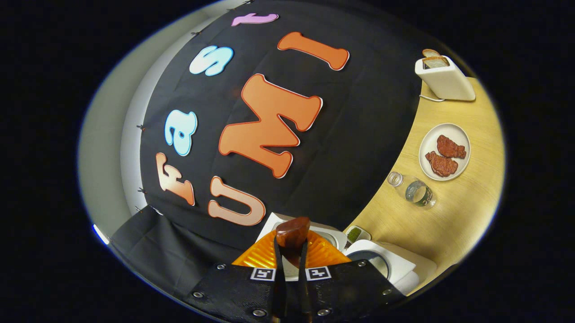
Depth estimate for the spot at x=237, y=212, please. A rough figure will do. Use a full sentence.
The spot at x=237, y=212 lies at roughly 26 inches from the camera.

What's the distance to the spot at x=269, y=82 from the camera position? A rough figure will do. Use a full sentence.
The estimated depth of the spot at x=269, y=82 from the camera is 18 inches.

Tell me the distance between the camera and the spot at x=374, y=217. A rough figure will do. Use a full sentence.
The distance between the lens and the spot at x=374, y=217 is 18 inches.

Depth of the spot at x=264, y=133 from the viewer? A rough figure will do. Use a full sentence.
Looking through the camera, the spot at x=264, y=133 is about 20 inches away.

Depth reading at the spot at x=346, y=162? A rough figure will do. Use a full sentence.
The camera is separated from the spot at x=346, y=162 by 21 inches.

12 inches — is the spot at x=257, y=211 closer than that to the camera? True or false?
false

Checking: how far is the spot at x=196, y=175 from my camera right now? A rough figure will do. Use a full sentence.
The distance between the lens and the spot at x=196, y=175 is 23 inches.

